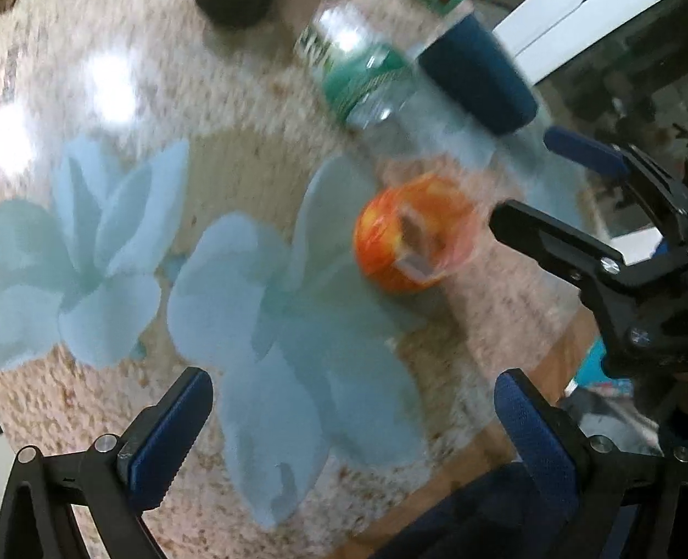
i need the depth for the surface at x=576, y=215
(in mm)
About 343 mm
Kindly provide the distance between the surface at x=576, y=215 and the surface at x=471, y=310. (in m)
About 0.234 m
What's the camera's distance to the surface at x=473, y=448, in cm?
About 23.4 cm
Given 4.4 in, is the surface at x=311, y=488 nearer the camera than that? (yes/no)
No
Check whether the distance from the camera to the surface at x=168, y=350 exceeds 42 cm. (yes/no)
No
